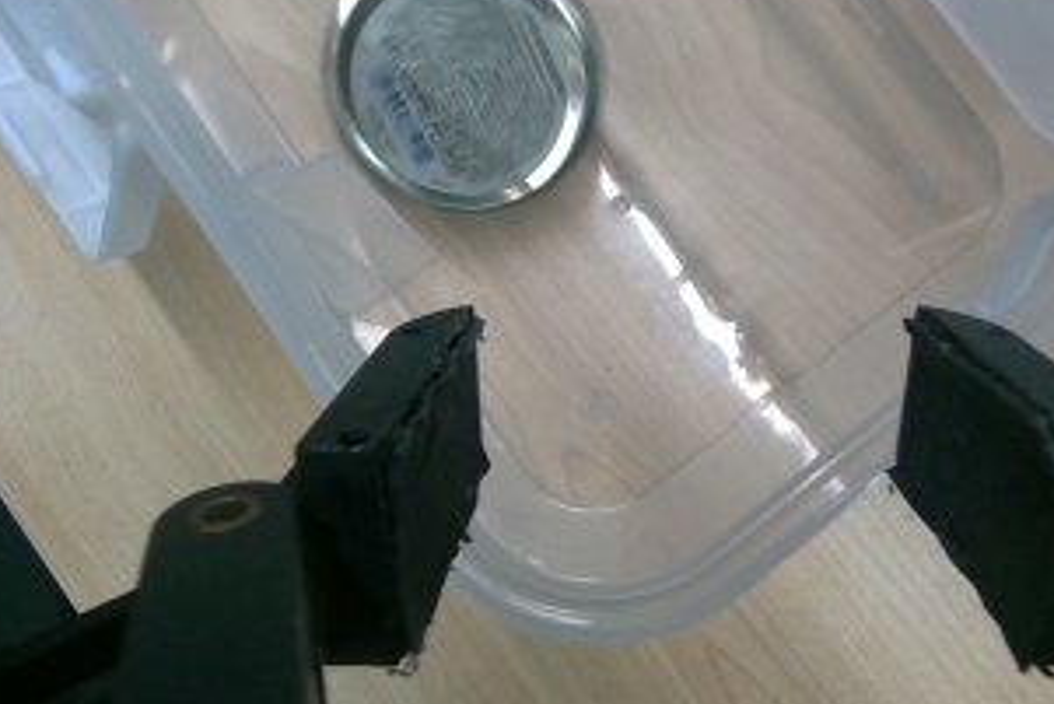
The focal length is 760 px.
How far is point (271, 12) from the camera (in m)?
0.230
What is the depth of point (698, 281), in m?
0.226
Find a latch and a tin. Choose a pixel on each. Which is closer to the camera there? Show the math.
Latch: at (78, 187), depth ~ 16.6 cm
Tin: at (467, 71), depth ~ 23.0 cm
Compare the depths: 16.6 < 23.0
Answer: latch
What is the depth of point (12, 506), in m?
0.209
